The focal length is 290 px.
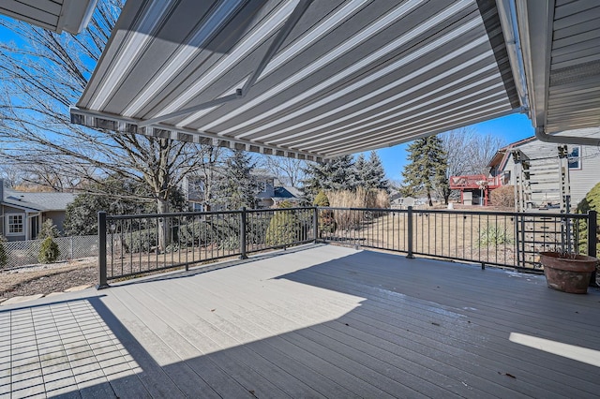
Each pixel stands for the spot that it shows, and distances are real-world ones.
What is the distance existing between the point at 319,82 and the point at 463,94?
1662mm

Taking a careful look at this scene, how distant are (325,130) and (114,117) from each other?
2863 mm

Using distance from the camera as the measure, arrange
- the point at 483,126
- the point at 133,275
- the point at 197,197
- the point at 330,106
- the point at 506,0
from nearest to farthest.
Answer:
the point at 506,0 < the point at 330,106 < the point at 133,275 < the point at 197,197 < the point at 483,126

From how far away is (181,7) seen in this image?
1772mm

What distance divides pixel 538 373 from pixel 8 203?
20.7m

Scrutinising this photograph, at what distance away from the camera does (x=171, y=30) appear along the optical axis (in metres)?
1.97

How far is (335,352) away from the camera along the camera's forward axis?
2.16 metres

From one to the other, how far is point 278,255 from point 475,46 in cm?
451

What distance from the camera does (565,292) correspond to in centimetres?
340

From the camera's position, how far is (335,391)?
1742mm

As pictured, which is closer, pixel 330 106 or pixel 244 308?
pixel 244 308

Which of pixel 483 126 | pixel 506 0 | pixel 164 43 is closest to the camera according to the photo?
pixel 506 0

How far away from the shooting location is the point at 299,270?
459 centimetres

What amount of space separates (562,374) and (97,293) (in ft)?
14.4

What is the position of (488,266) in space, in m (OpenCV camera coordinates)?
(3.14, 1.11, 4.87)

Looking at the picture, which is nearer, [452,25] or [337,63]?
[452,25]

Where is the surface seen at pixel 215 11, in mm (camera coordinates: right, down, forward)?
(-528, -1170, 1824)

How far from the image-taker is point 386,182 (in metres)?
21.0

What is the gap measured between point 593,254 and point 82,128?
1128 centimetres

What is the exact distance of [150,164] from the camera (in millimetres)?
9281

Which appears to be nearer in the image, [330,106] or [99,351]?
[99,351]

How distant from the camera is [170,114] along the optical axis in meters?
3.25

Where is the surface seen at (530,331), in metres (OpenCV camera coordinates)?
(1.92, 1.10, 2.45)
